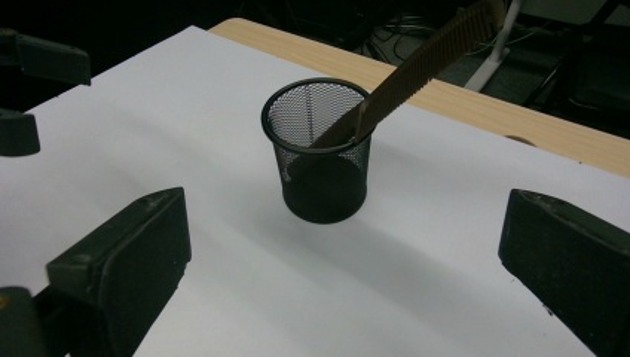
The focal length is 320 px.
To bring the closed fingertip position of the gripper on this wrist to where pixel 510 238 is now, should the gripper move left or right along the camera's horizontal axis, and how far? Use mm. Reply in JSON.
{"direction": "right", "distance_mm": 42}

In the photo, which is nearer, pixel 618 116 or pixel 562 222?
pixel 562 222

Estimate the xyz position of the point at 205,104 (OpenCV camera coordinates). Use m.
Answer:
(-0.142, -0.095, 0.421)

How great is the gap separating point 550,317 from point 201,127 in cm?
38.6

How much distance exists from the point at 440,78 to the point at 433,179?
132.5 centimetres

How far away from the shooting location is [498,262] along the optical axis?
0.870 feet

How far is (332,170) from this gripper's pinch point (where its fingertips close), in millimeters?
130

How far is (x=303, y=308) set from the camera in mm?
251

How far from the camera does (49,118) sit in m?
0.42

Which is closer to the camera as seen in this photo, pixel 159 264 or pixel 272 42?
pixel 159 264

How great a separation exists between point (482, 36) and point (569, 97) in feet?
2.68

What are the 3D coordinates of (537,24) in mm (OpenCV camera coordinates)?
(1097, -753, 1576)

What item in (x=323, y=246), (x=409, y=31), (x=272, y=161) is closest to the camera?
(x=323, y=246)

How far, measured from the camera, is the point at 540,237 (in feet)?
0.25

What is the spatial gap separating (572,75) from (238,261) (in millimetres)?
915

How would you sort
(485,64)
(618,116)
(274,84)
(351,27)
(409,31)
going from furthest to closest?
1. (409,31)
2. (351,27)
3. (485,64)
4. (618,116)
5. (274,84)

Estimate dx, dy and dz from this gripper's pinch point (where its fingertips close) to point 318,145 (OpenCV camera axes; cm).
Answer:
(-0.5, -3.4, 15.6)

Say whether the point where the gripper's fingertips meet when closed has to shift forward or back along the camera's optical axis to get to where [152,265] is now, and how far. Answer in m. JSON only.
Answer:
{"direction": "back", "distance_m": 0.045}

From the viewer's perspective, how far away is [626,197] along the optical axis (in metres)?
0.30

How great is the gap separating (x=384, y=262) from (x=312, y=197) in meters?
0.08

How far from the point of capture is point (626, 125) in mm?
731

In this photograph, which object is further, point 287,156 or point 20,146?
point 287,156

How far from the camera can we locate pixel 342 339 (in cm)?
23.5

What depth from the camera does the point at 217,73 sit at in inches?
18.39

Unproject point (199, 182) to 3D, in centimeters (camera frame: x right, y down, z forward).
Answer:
(-12.0, 0.5, 33.8)

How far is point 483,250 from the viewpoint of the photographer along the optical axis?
0.27 metres

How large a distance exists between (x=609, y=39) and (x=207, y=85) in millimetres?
1040
